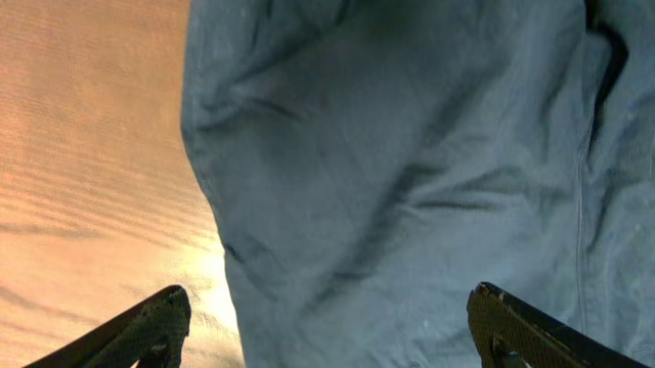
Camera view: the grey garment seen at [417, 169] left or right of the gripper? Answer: right
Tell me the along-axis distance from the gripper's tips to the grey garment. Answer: 0.162 m
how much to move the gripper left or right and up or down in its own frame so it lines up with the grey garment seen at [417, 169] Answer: 0.067 m to the right, then 0.029 m down
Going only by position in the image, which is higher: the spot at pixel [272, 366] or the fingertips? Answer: the fingertips
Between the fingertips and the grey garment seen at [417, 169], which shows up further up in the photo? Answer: the grey garment seen at [417, 169]
